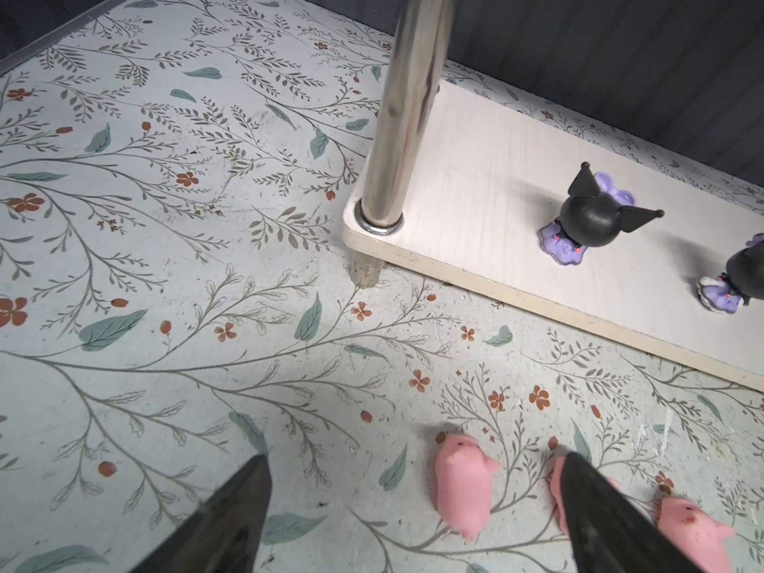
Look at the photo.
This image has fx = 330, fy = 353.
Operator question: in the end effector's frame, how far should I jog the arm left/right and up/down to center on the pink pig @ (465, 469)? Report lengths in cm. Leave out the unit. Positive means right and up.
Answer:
(2.9, -8.0)
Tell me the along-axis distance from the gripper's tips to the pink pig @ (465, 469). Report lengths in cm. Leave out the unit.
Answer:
6.0
